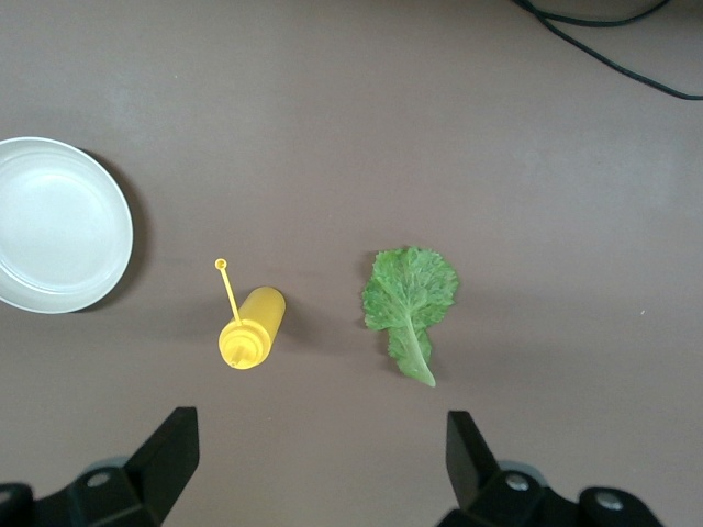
Input: quick q: the spot at <515, 168> under 200 millimeters from the cam?
A: Yes B: No
Output: B
Input: Estimate the distance from the camera to the spot at <422, 109>.
A: 234 millimeters B: 497 millimeters C: 1056 millimeters
Output: B
Input: Please tell me the depth of the spot at <370, 391> as seen from the camera.
A: 833 millimeters B: 556 millimeters
Output: B
Input: How far into the scene is the spot at <528, 68>, counting from the camera?
A: 255 millimeters B: 495 millimeters C: 1858 millimeters D: 959 millimeters
Output: B
Input: I need to know if the spot at <455, 511> is closer than 37 millimeters to the camera.
A: No B: Yes
Output: A
Input: Find the depth of the spot at <443, 195>.
A: 367 millimeters B: 727 millimeters C: 260 millimeters D: 516 millimeters
Output: D
Input: Please tell me the depth of the spot at <43, 172> as seen from the camera.
A: 481 millimeters B: 304 millimeters
Output: A
Input: From the spot at <370, 391>, how far is the spot at <455, 511>?
A: 77 millimeters B: 143 millimeters C: 483 millimeters D: 262 millimeters
Output: C
